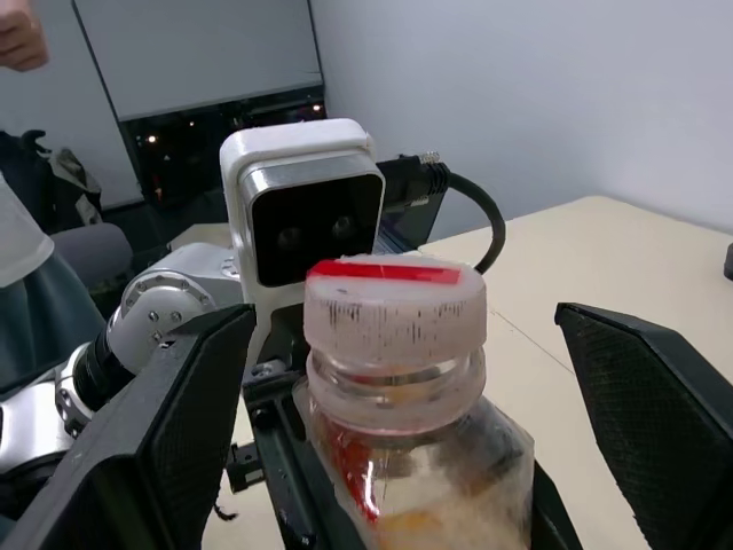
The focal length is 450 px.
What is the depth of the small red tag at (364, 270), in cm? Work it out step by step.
Actual size ≈ 3.2 cm
Edge pixels: (312, 268), (459, 276)
Size in the image = √((459 − 312)² + (276 − 268)²) = 147 px
Distance from the camera = focal length × actual size / size in the image = 450 × 3.2 / 147 = 9.8 cm
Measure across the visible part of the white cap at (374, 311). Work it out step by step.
Actual size ≈ 3.6 cm
Edge pixels: (305, 311), (486, 311)
Size in the image = 486 − 305 = 181 px
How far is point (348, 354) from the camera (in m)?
0.083
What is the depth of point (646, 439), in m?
0.072
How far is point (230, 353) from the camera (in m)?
0.083
